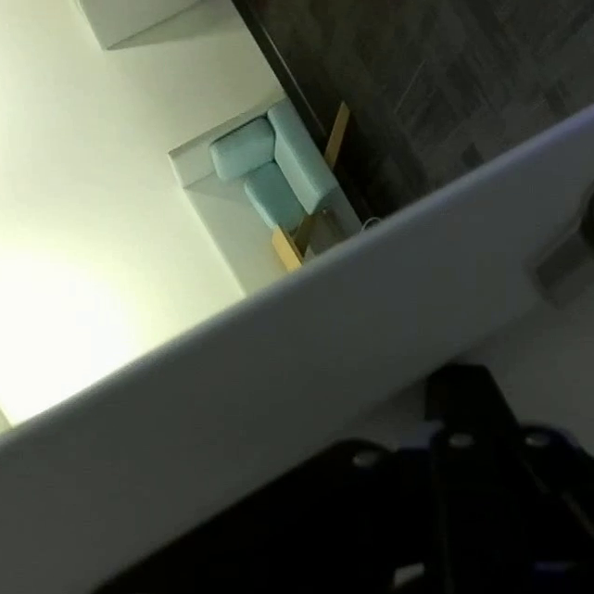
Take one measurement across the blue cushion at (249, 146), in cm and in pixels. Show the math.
True size ~ 32.8 cm
Edge pixels: (214, 165), (273, 134)
Apparent size = sqrt((273 - 214)**2 + (165 - 134)**2) = 67 px
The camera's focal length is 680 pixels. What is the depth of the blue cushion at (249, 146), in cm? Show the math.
Distance from the camera = focal length * true size / apparent size = 680 * 32.8 / 67 = 332.9 cm
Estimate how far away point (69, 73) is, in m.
3.62
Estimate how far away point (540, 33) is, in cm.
194.7
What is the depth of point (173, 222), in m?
3.62
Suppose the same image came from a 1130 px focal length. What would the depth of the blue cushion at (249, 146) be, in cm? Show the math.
Distance from the camera = focal length * true size / apparent size = 1130 * 32.8 / 67 = 553.2 cm
